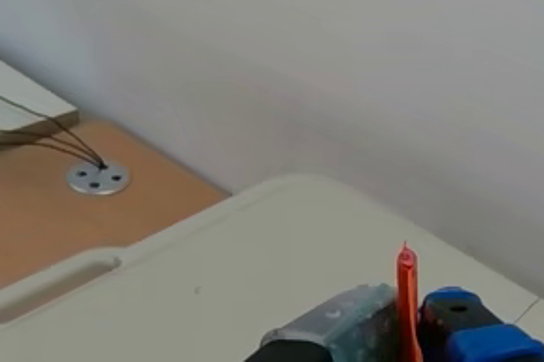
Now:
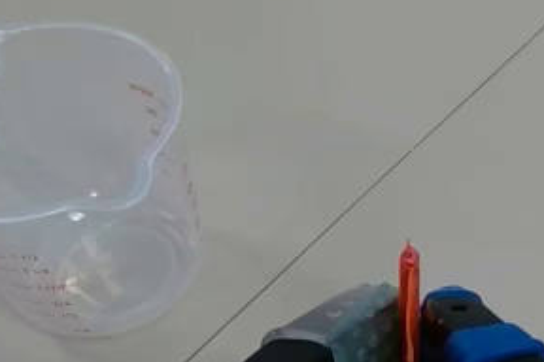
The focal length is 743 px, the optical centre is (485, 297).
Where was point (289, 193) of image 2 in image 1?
out of view
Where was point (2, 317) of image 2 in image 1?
out of view
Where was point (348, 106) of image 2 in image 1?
out of view
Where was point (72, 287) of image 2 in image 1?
out of view
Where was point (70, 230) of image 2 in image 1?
out of view
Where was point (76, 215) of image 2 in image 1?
out of view
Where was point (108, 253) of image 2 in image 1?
out of view
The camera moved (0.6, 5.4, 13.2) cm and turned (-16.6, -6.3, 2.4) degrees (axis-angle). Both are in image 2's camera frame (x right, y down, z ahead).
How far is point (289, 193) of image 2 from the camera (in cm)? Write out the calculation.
Match in image 1: out of view, so can't triangulate
Depth by eye ≈ 33.6 cm
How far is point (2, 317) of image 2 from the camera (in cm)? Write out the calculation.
Match in image 1: out of view, so can't triangulate
Depth by eye ≈ 29.0 cm
